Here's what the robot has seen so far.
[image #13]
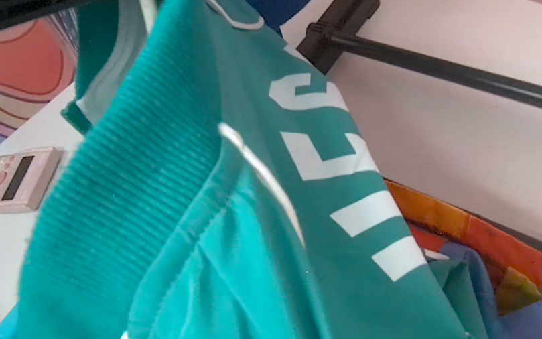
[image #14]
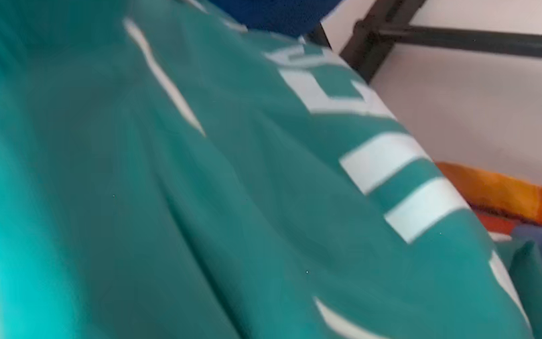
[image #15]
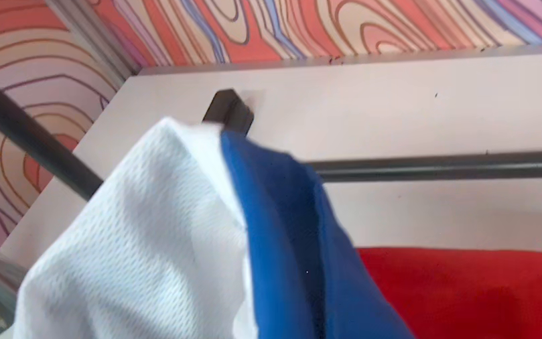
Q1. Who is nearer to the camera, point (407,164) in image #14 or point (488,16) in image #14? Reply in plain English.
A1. Point (407,164) in image #14 is nearer.

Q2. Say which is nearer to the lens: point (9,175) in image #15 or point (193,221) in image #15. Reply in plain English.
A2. Point (193,221) in image #15 is closer.

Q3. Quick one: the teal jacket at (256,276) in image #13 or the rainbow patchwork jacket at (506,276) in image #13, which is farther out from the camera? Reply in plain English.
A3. The rainbow patchwork jacket, it's more distant.

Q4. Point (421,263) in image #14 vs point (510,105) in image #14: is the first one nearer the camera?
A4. yes

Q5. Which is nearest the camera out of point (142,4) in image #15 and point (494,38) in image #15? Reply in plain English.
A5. Closer: point (494,38) in image #15

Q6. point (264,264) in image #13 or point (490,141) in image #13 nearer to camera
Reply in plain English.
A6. That would be point (264,264) in image #13.

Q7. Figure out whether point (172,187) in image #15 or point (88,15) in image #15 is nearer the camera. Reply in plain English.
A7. It looks like point (172,187) in image #15 is nearer.

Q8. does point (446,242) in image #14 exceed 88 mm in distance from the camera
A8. yes

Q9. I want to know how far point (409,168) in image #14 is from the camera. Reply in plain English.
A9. Roughly 168 mm.

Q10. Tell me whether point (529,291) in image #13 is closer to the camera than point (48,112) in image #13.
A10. yes

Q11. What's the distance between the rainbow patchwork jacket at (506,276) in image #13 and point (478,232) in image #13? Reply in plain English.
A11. Close to 30 mm.

